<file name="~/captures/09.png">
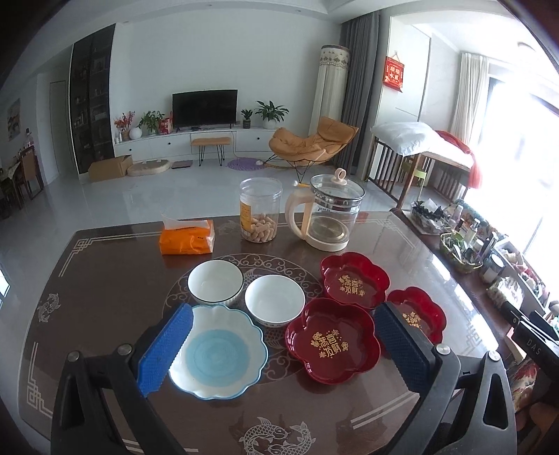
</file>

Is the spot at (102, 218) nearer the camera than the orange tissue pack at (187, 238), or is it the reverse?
Closer: the orange tissue pack at (187, 238)
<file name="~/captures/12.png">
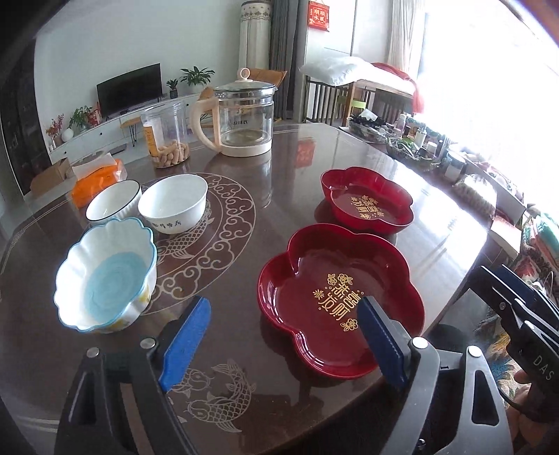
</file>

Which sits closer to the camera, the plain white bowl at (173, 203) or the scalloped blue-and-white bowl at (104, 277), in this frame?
Closer: the scalloped blue-and-white bowl
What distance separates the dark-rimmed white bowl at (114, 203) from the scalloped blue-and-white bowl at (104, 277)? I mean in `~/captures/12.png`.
Just about 146 mm.
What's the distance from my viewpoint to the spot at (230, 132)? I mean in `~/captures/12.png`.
Close to 450 mm.
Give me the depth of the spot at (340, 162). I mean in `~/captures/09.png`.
2521 mm from the camera.
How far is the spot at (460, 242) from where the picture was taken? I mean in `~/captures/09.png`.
That's 726 mm.
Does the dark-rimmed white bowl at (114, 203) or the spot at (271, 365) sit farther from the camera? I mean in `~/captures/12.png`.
It's the dark-rimmed white bowl at (114, 203).
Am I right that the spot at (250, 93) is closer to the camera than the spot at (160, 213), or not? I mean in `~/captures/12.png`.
no
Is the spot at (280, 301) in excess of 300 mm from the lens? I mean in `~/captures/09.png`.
yes
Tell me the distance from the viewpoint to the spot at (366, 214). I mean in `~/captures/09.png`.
It's about 781 mm away.
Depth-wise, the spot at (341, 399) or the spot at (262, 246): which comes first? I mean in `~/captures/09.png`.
The spot at (341, 399) is closer.
